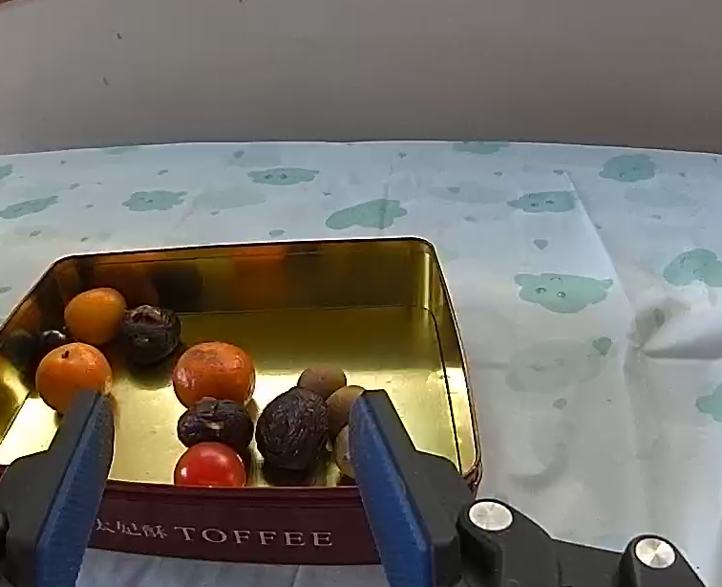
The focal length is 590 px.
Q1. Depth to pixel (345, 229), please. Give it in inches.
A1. 18.1 inches

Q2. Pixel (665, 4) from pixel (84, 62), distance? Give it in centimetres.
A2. 79.2 centimetres

